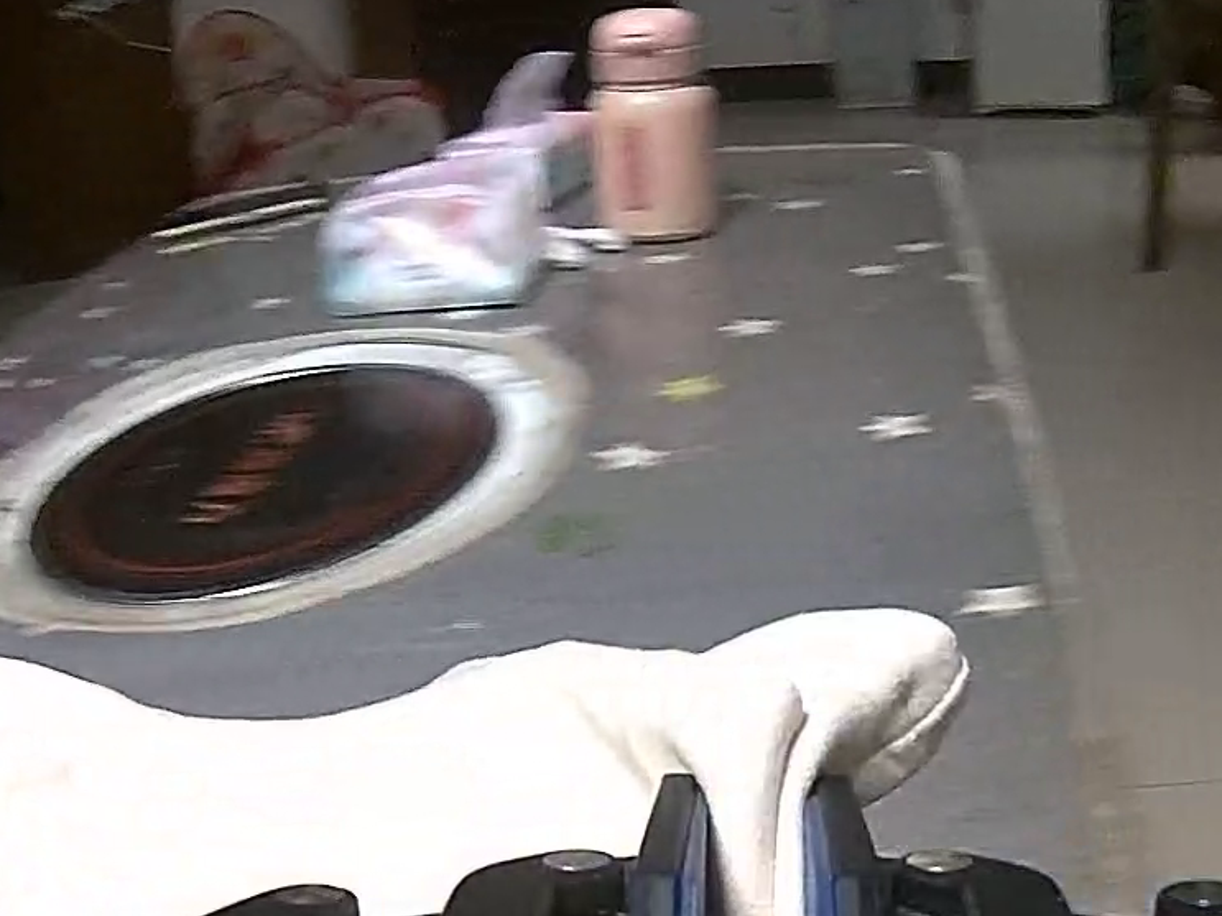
Operator: For someone standing across from the camera and looking straight back at it, is the pink bottle at (653, 102) to the left or right of the round dark cooktop at (260, 481)?
Robot: left
Operator: If a tool sweeps the round dark cooktop at (260, 481) leftward in the camera image, does the round dark cooktop at (260, 481) get closer to the pink bottle at (653, 102)?
Robot: no
